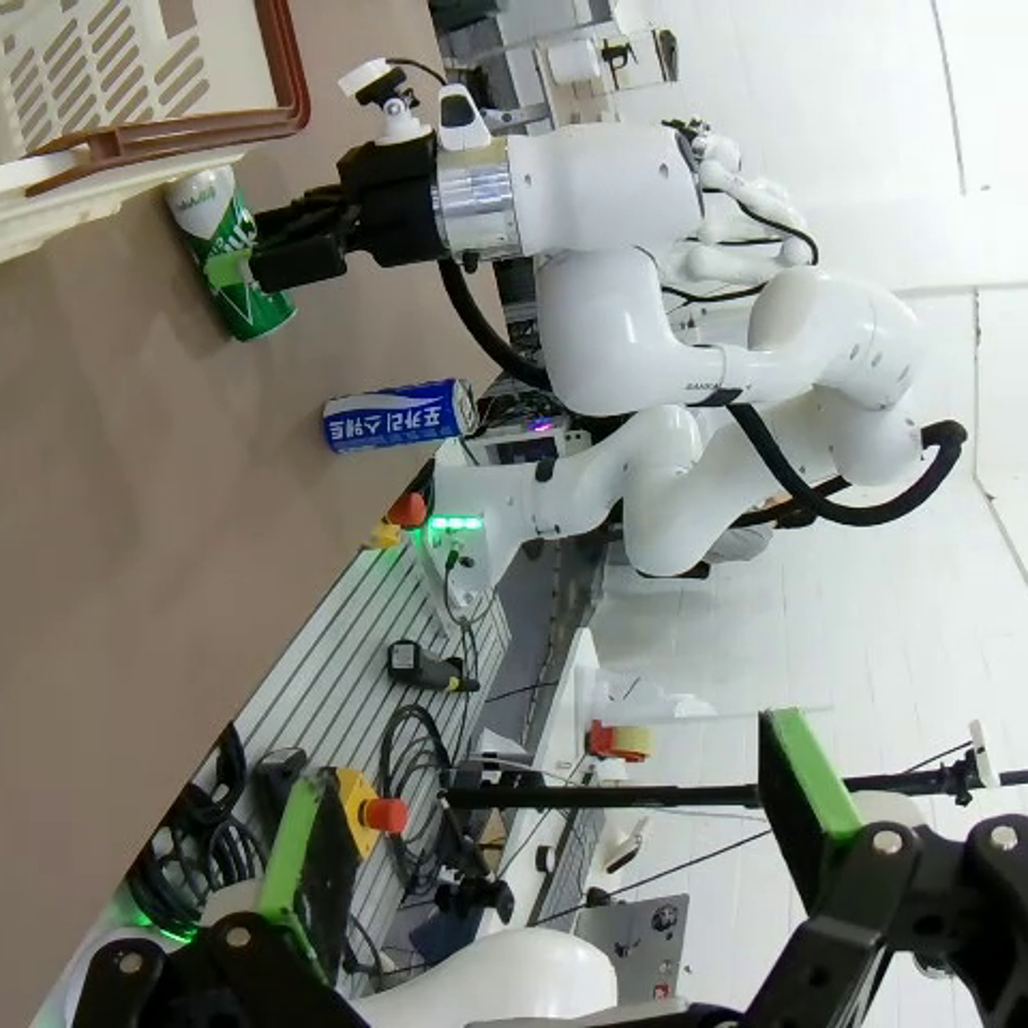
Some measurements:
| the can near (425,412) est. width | 49 mm |
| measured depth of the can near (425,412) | 657 mm |
